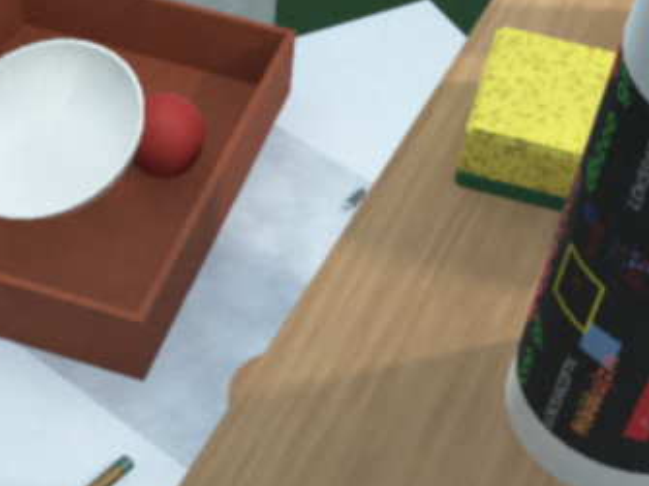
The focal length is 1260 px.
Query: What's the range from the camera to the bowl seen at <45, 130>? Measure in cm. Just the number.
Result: 112.6
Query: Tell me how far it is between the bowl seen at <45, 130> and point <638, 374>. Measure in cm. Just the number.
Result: 89.1
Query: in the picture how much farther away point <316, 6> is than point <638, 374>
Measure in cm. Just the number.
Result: 230.7
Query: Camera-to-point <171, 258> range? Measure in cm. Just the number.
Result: 102.0
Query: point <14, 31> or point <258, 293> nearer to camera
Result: point <258, 293>
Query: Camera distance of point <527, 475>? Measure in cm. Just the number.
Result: 34.8
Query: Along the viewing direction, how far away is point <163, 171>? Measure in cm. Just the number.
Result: 115.0
